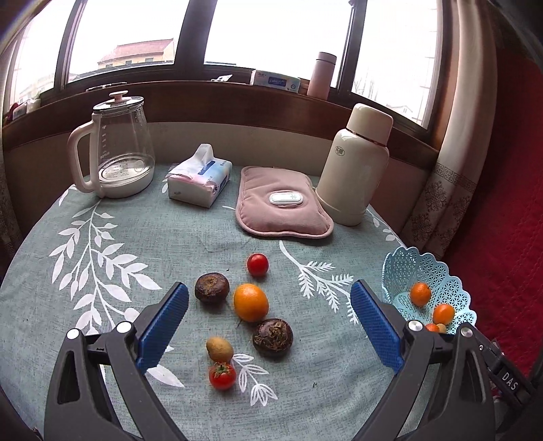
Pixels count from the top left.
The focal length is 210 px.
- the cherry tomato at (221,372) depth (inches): 5.7
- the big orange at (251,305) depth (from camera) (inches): 8.2
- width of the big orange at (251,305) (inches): 1.5
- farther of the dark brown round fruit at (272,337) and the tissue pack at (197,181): tissue pack
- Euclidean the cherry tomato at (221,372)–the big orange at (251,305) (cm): 8.0
